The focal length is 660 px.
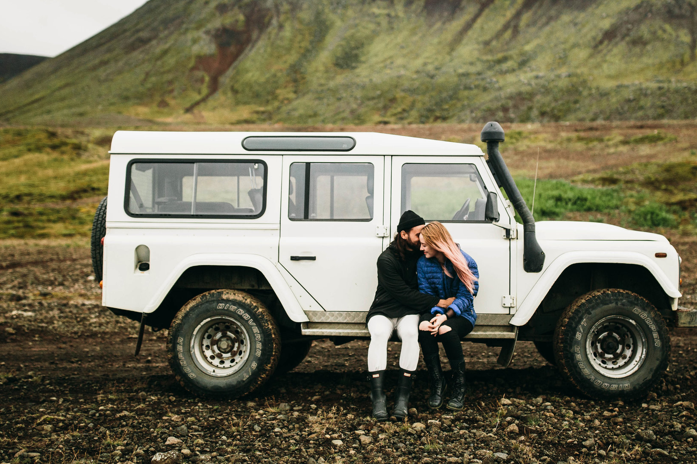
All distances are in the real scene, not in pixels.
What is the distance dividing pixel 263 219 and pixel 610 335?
3.38m

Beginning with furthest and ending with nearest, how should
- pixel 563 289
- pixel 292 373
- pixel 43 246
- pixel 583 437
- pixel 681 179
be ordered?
1. pixel 681 179
2. pixel 43 246
3. pixel 292 373
4. pixel 563 289
5. pixel 583 437

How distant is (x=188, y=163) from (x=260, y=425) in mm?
2442

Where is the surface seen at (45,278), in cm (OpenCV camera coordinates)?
(-651, 98, 1497)

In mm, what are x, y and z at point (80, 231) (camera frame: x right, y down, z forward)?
(-10133, -59, 26099)

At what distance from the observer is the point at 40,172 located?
135 ft

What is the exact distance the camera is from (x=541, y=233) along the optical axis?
6057 millimetres

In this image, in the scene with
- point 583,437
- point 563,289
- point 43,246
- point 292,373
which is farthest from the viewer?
point 43,246

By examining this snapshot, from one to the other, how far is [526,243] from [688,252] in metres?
12.6

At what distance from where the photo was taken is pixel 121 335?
9.78m

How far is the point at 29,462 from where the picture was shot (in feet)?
16.4

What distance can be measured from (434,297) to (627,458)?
1.92 meters

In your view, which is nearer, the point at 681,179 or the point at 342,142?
the point at 342,142

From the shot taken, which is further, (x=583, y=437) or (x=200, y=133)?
(x=200, y=133)

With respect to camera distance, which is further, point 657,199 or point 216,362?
point 657,199

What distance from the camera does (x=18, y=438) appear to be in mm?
5449

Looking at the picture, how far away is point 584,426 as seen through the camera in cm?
548

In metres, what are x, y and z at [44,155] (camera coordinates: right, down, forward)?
(-20.71, -5.33, 46.75)

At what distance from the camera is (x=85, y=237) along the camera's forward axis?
24.9 meters

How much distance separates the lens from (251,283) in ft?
20.9

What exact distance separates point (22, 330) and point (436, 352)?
6878mm

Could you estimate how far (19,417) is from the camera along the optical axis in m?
5.92

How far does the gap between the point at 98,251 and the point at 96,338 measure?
3309mm
